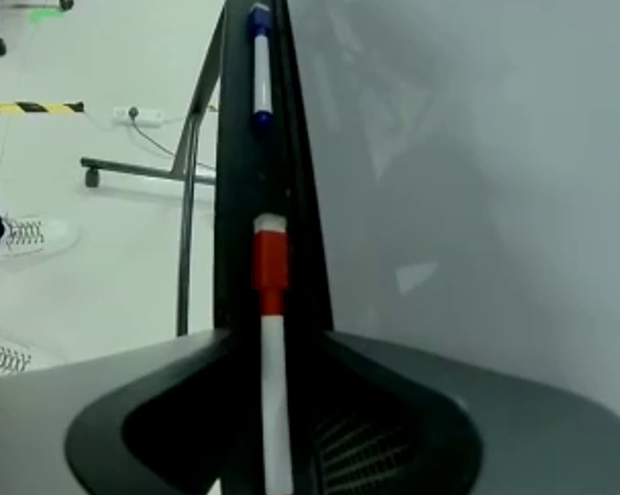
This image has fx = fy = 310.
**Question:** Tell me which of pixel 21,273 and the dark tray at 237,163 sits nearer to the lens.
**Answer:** The dark tray at 237,163 is nearer the lens.

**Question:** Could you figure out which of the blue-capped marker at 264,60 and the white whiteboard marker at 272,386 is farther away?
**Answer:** I think the blue-capped marker.

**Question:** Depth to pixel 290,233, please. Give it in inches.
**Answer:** Around 5.7 in.

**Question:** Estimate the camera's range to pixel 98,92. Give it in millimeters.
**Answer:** Around 821 mm.

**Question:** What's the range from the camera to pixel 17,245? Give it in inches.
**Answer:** About 22.8 in.

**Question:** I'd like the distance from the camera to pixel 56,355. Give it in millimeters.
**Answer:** The depth is 659 mm.

